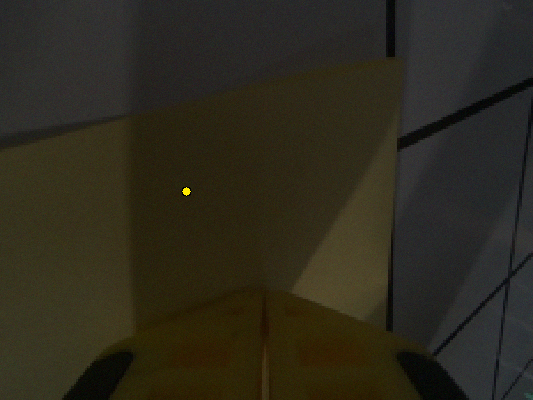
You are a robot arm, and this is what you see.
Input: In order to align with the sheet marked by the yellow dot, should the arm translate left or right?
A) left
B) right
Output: A
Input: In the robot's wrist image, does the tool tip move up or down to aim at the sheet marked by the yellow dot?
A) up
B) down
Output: A
